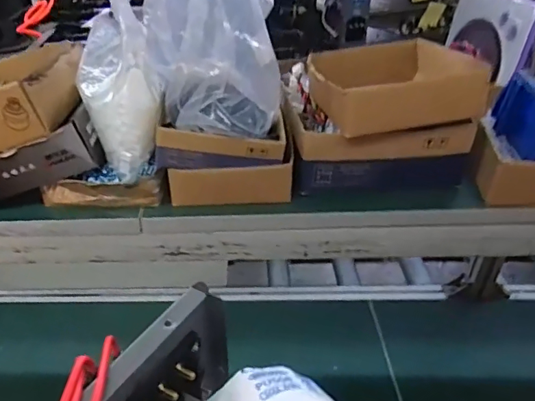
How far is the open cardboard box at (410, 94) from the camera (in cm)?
50.8
